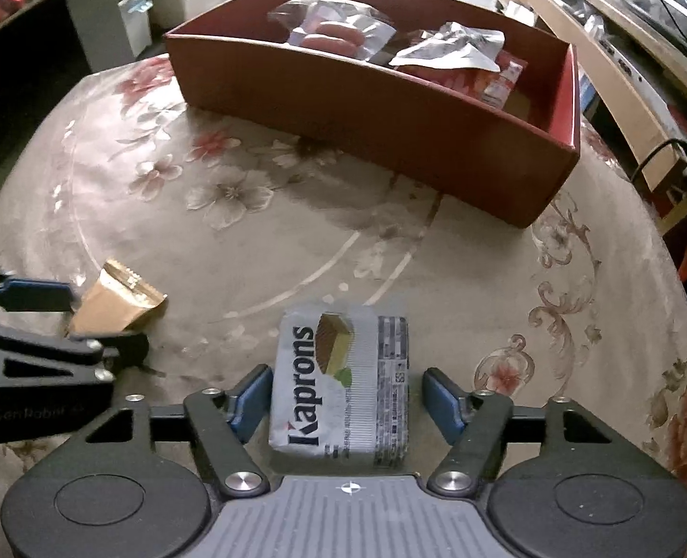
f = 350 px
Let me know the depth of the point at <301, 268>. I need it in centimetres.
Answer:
About 18.4 cm
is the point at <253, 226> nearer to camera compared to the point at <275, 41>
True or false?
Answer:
True
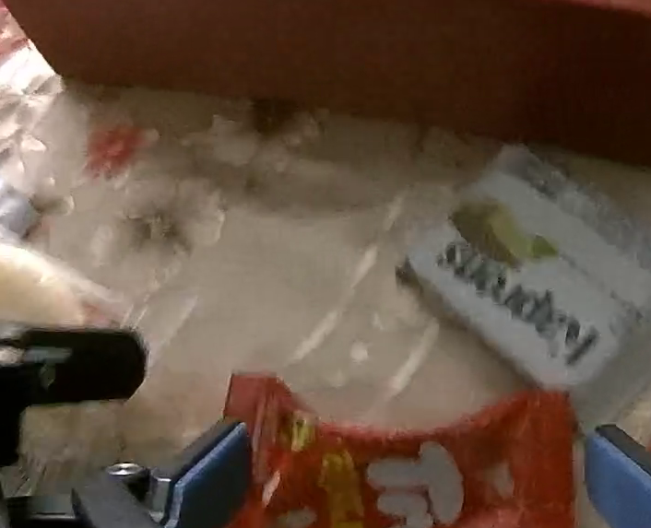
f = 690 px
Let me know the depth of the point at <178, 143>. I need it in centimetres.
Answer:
About 26.8 cm
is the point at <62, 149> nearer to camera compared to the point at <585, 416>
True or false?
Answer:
False
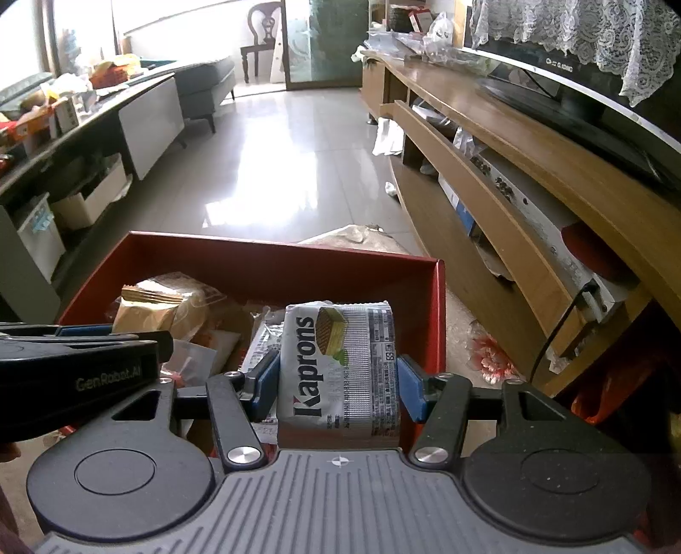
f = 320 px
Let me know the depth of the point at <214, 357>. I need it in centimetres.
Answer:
About 18.3 cm
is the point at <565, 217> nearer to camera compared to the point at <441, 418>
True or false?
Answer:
False
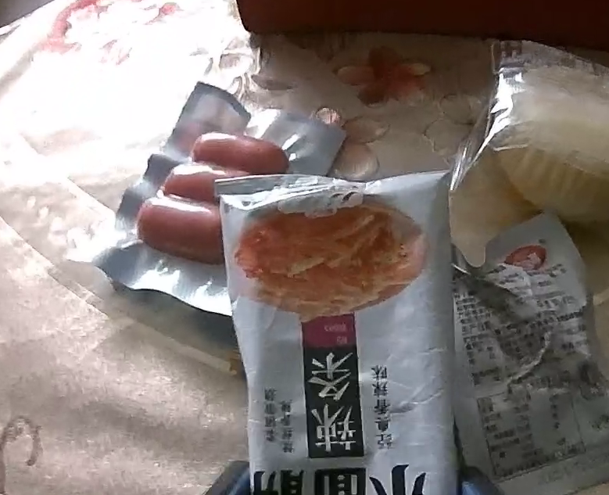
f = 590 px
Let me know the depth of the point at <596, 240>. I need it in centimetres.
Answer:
About 19.1 cm
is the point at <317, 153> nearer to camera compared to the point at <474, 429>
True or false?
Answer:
False
